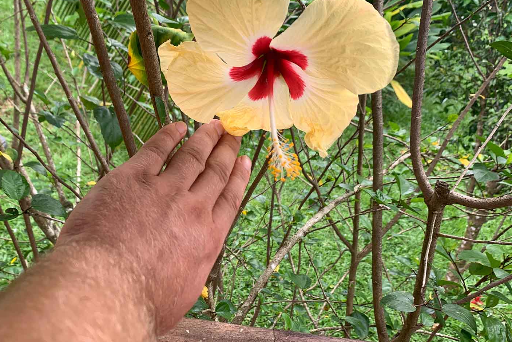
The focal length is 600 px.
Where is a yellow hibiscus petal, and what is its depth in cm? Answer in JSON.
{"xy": [344, 43], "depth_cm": 40.9}
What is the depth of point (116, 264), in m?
0.407
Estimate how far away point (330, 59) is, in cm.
42.5
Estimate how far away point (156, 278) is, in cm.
42.2
